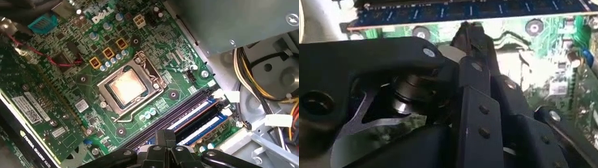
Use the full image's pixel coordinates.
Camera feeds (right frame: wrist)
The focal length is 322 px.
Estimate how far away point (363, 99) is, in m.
0.096
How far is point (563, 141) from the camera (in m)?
0.106
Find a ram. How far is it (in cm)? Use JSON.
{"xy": [472, 10], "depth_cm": 17.9}
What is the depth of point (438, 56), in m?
0.114
